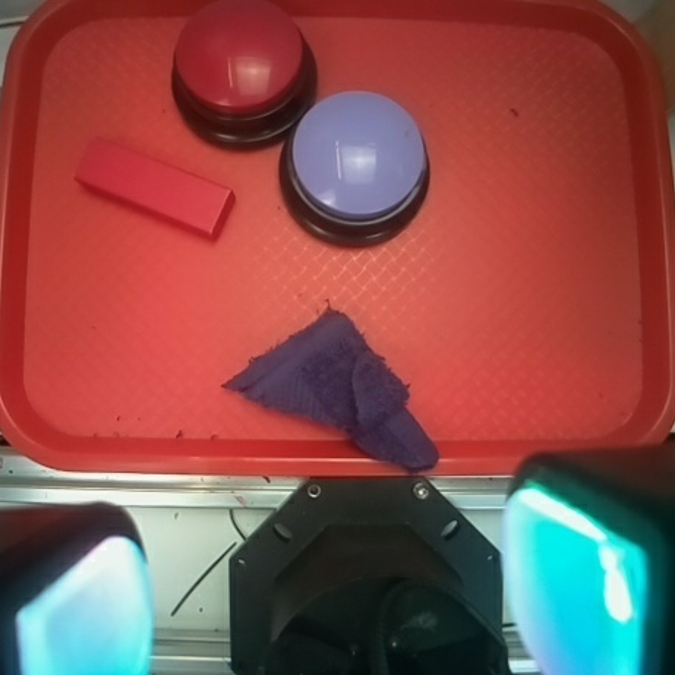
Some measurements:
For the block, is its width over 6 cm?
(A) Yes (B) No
(B) No
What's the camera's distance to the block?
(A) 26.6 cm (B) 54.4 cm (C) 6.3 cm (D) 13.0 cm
(A) 26.6 cm
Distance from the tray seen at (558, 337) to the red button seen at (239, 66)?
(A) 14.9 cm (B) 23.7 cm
(B) 23.7 cm
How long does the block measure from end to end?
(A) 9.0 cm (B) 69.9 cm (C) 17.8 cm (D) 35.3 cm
(A) 9.0 cm
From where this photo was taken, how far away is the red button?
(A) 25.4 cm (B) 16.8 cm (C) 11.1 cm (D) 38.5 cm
(A) 25.4 cm
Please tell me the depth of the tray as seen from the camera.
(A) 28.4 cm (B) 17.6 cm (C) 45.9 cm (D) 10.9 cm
(A) 28.4 cm
